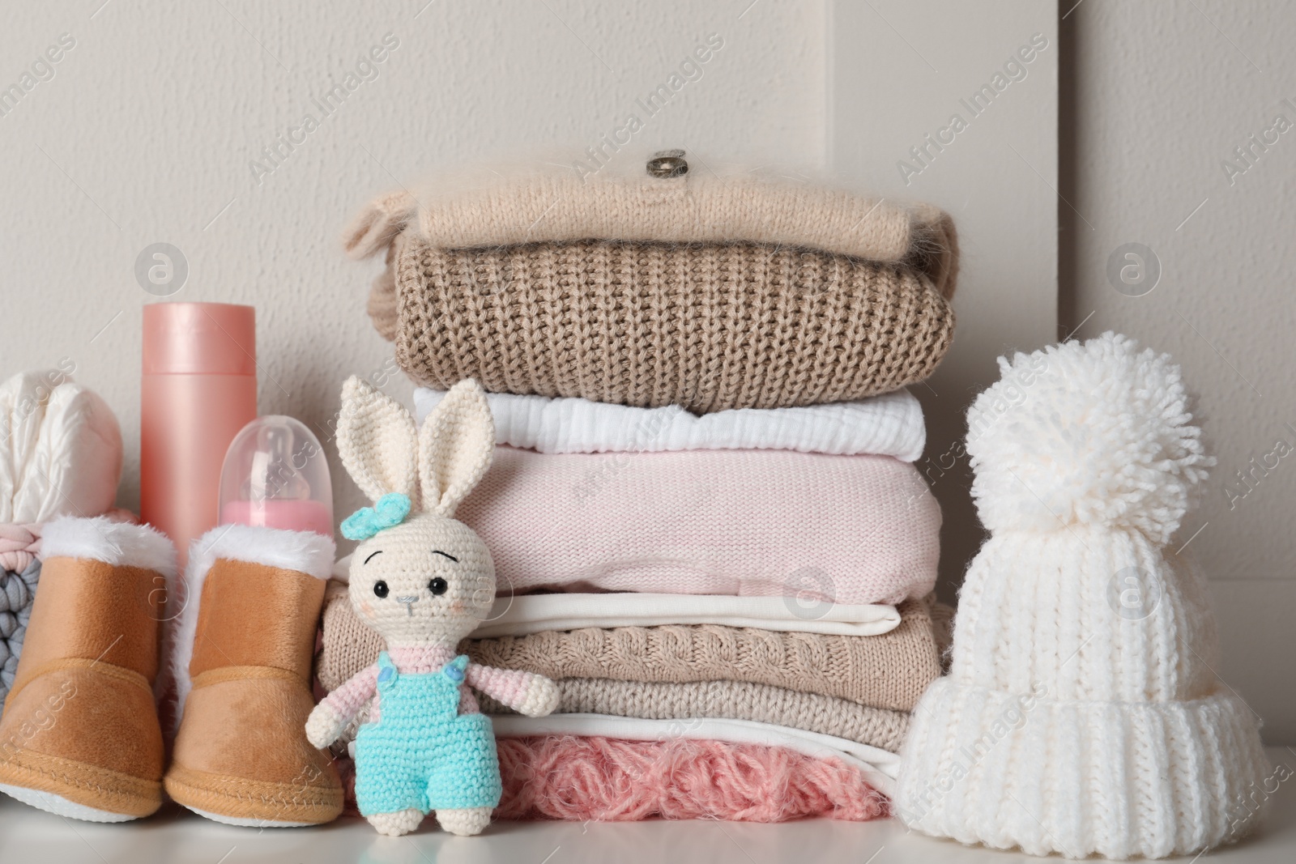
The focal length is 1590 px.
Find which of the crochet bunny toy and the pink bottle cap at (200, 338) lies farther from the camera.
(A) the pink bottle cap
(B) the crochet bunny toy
A
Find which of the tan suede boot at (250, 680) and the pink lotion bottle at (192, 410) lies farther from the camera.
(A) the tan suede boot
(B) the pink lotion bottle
B
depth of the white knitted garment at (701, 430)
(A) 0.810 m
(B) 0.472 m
A
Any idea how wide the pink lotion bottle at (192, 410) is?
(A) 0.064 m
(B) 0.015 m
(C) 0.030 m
A
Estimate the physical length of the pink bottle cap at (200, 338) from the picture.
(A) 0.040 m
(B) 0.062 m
B
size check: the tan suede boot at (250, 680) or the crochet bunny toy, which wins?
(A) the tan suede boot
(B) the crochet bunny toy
B
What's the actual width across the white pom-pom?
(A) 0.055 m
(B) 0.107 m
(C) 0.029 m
B
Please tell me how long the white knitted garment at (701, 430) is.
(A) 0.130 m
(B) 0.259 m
B
